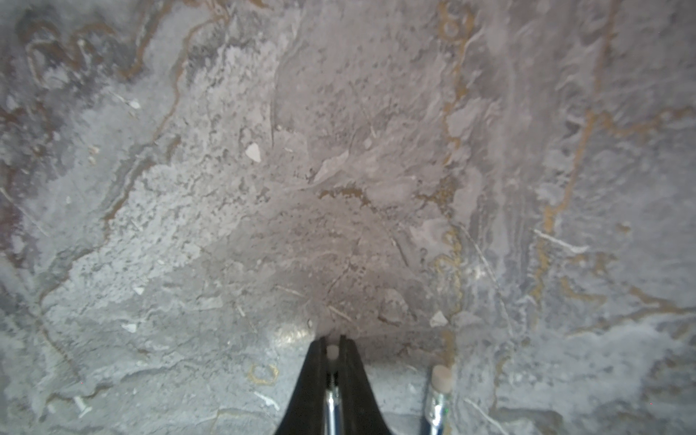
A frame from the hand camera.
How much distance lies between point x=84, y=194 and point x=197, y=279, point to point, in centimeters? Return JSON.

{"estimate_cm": 5.4}

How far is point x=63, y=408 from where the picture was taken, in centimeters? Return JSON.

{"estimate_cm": 12.4}

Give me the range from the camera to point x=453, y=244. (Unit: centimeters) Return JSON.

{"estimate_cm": 8.2}

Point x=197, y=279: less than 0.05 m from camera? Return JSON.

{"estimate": false}

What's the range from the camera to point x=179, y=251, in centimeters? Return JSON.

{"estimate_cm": 9.6}

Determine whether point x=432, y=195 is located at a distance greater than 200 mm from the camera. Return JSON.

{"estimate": false}

